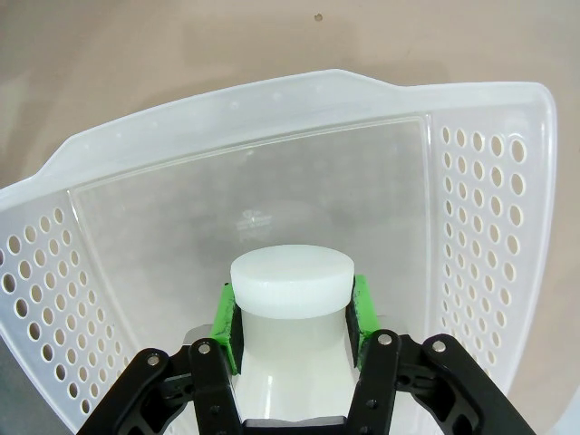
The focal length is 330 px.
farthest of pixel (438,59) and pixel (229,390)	pixel (438,59)
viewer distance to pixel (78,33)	13.2 centimeters
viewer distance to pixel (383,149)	15.1 centimeters
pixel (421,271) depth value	17.4 centimeters
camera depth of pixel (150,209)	16.0 centimeters
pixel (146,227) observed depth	16.3 centimeters
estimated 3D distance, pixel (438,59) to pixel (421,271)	11.3 centimeters
